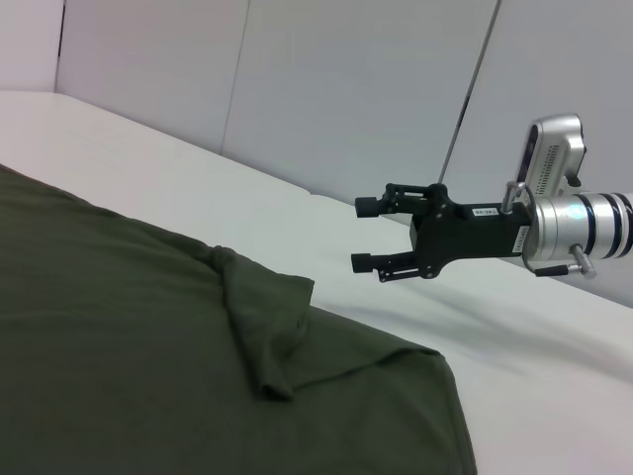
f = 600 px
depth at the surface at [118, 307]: 46.6 centimeters.
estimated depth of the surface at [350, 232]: 80.2 centimeters.
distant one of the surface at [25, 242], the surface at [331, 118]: The surface at [331, 118].
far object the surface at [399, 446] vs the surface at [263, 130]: The surface at [263, 130].
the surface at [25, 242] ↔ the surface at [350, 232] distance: 40.7 centimeters.
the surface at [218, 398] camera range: 38.7 centimeters.
